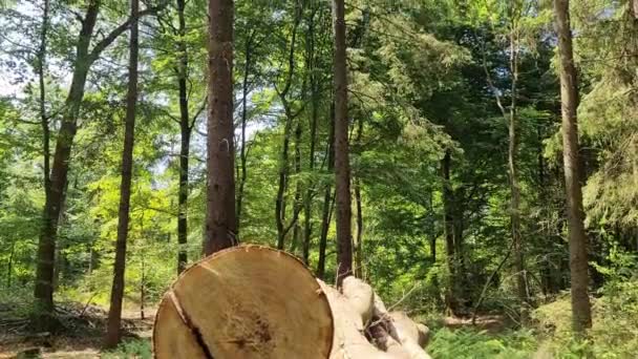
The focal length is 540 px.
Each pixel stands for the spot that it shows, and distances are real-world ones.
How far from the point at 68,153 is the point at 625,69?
39.4 ft

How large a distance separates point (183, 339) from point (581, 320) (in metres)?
7.18

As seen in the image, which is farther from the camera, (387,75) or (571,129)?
(387,75)

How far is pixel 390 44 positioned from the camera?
13062mm

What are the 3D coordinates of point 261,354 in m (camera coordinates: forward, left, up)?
(2.94, 0.31, -0.95)

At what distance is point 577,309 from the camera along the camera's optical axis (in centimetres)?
825

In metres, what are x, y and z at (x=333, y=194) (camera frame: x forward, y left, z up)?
(16.14, -0.42, -0.45)

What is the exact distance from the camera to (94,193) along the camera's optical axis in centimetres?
2055

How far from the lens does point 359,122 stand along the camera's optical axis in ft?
50.7

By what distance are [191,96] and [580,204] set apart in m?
12.3

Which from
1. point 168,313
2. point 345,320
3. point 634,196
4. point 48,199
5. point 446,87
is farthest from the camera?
point 446,87

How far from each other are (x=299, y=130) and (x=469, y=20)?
22.5 ft

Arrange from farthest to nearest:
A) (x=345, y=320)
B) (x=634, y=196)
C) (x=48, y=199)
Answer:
(x=48, y=199) → (x=634, y=196) → (x=345, y=320)

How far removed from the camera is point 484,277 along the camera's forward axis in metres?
18.3

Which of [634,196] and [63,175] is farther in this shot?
[63,175]

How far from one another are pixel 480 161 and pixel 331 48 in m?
6.88

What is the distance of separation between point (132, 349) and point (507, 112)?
14.0m

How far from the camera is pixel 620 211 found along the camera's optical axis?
8641 millimetres

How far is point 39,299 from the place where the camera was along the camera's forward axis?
40.1 ft

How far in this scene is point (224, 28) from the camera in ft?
20.6

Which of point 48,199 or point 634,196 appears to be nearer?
point 634,196

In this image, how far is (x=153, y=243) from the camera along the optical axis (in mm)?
16250

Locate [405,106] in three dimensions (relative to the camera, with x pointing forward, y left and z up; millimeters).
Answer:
(11492, -1838, 1549)
